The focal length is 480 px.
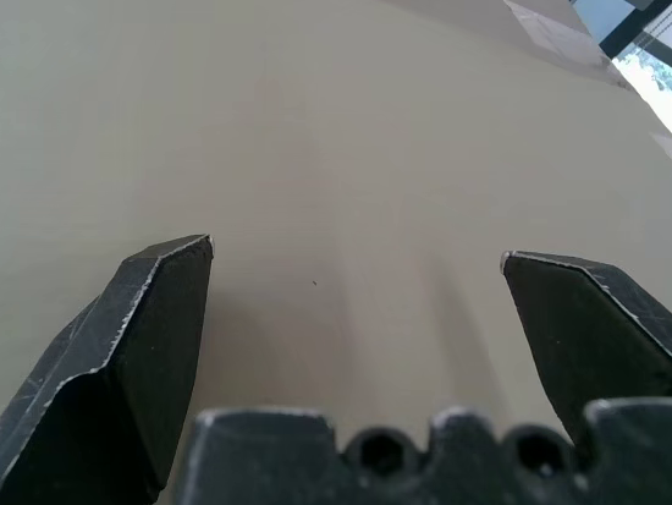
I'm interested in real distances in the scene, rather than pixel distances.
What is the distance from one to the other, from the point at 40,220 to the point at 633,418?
0.348 ft

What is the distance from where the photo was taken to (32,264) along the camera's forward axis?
0.300ft

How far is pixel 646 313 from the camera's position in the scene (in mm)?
68

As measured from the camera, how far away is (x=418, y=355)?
121 mm

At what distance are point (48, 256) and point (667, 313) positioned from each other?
0.351 feet

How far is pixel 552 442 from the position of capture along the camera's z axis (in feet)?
0.19

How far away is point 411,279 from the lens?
135 millimetres

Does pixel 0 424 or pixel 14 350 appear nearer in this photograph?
pixel 0 424

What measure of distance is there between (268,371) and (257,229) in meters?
0.04

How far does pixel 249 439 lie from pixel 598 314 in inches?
2.12

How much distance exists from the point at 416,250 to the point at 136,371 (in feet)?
0.31

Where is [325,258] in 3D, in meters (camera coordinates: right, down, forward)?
(-0.003, 0.002, 0.126)

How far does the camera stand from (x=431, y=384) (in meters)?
0.12

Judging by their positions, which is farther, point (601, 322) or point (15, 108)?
point (15, 108)

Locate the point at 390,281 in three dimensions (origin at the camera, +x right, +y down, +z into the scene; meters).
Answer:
(0.015, 0.008, 0.131)

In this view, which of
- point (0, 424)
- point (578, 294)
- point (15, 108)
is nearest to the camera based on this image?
point (0, 424)

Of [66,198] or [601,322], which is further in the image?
[66,198]

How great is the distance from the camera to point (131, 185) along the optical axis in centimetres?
11.1

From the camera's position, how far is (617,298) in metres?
0.07

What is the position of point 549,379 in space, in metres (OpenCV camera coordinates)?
(0.039, 0.023, 0.089)

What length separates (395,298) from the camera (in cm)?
12.9

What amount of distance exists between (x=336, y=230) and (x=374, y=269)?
15mm

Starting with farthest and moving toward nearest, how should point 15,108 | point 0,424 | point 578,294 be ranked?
point 15,108 → point 578,294 → point 0,424
